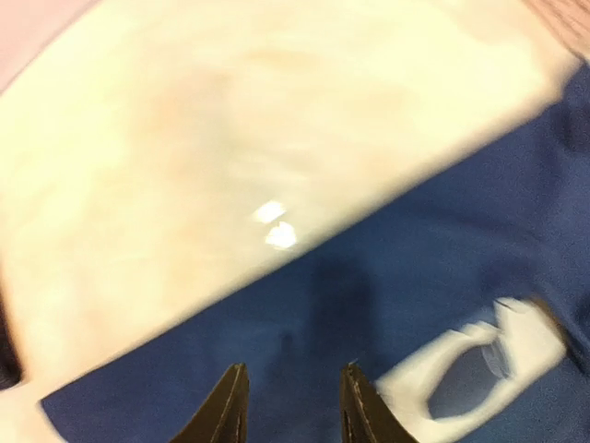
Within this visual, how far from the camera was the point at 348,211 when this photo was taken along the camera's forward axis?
199 mm

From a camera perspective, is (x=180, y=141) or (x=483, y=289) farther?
(x=180, y=141)

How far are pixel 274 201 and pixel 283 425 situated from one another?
0.151m

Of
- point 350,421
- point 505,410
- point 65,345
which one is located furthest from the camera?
point 65,345

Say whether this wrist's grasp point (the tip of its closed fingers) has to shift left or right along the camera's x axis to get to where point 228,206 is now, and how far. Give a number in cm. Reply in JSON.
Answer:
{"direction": "left", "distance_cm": 4.3}

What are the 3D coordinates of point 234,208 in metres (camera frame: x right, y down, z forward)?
(-0.038, -0.006, 0.203)

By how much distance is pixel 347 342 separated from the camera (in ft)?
0.610

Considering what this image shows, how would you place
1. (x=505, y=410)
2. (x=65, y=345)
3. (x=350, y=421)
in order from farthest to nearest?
1. (x=65, y=345)
2. (x=505, y=410)
3. (x=350, y=421)

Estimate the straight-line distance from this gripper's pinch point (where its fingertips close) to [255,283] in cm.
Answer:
10.5

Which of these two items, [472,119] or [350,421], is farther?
[472,119]

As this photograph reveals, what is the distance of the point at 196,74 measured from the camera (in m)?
0.221

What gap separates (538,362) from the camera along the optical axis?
0.569ft

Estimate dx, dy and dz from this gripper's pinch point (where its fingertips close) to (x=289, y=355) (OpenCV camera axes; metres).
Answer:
(-0.003, 0.036, 0.094)

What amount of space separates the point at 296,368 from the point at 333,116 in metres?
0.170

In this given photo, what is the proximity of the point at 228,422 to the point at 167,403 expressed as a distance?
0.163 meters

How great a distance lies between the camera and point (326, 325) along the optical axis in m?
0.188

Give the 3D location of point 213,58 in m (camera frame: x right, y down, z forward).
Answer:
(-0.063, -0.125, 0.222)

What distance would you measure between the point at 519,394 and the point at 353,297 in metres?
0.163

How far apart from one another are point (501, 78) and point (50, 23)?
47.6 centimetres

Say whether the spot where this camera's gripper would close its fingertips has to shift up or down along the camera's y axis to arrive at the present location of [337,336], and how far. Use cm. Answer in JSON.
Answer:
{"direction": "down", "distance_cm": 2.3}

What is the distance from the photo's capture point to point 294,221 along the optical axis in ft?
0.656

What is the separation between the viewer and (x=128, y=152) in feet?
0.702

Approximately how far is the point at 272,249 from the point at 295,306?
0.039 meters

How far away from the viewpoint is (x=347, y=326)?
18.7 centimetres

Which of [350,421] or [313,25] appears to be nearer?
[350,421]

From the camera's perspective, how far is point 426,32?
218 millimetres

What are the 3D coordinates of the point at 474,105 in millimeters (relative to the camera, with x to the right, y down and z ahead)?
(142, -86, 206)
